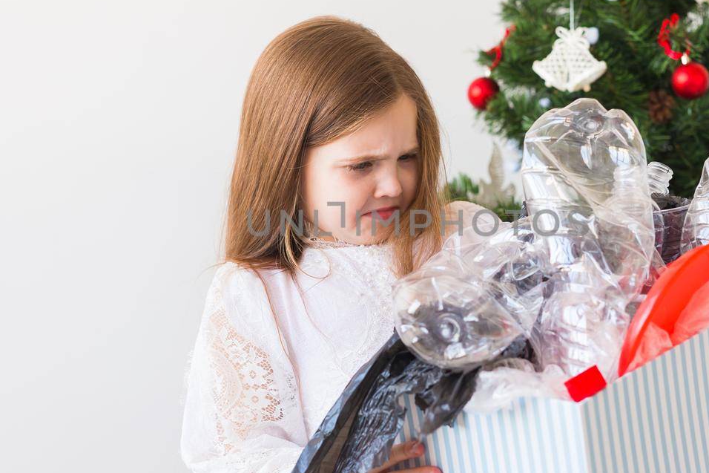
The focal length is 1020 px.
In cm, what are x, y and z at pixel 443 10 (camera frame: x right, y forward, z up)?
(19, 222, 49)

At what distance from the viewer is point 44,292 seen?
2.02 m

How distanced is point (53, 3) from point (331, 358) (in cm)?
114

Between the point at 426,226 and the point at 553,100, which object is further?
the point at 553,100

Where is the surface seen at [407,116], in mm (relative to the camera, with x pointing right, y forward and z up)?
(62, 1186, 140)

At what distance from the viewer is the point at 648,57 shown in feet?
5.33

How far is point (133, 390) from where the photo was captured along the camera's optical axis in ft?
6.92

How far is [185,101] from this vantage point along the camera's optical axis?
6.77 feet

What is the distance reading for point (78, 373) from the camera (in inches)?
81.4

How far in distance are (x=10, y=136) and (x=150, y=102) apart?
0.88ft

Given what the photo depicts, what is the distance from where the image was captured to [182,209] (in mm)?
2088

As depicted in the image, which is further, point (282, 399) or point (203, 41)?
point (203, 41)

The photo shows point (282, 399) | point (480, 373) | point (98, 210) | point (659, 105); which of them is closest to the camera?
point (480, 373)

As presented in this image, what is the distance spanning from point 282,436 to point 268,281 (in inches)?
7.2

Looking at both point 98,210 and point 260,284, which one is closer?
point 260,284

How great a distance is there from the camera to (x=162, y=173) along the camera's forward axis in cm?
207

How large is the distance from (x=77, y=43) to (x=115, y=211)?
333mm

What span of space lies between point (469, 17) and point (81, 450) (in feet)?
4.02

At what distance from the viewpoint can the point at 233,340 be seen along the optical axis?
112 centimetres

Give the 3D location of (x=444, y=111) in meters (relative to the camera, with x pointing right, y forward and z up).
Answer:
(0.20, 2.24, 0.28)

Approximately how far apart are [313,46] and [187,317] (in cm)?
106

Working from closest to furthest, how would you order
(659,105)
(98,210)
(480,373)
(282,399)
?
(480,373) → (282,399) → (659,105) → (98,210)

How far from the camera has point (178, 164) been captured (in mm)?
2073
